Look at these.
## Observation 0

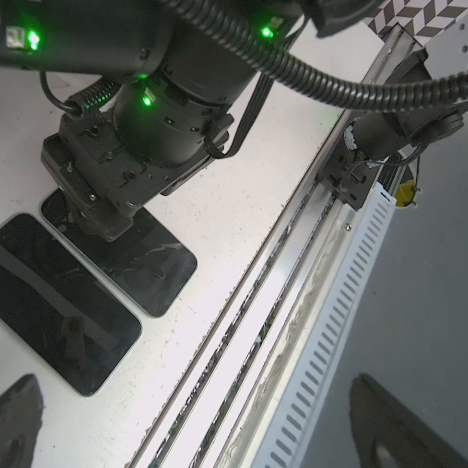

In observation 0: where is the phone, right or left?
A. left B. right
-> A
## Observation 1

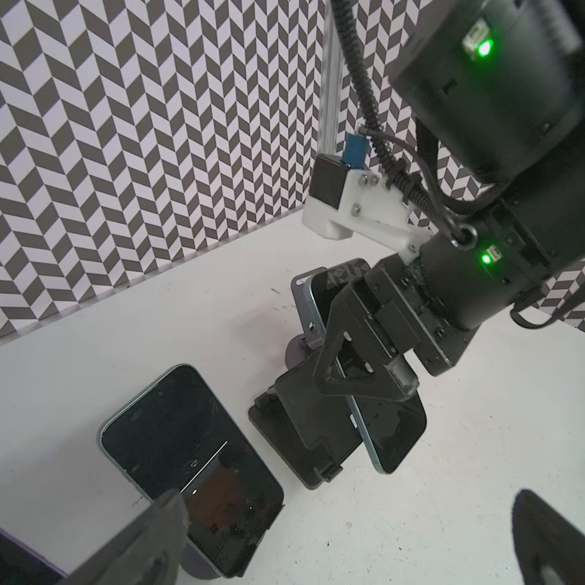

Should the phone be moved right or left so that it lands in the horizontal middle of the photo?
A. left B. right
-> B
